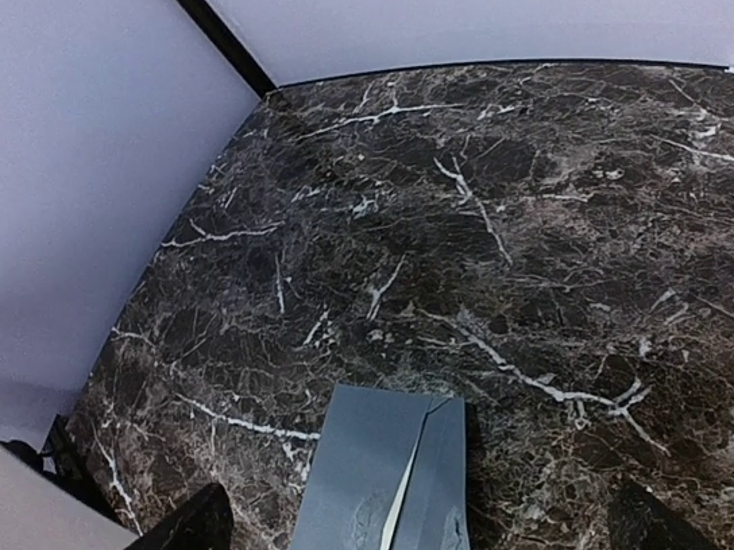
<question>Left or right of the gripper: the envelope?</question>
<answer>left</answer>
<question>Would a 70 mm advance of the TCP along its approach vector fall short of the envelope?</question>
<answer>yes</answer>
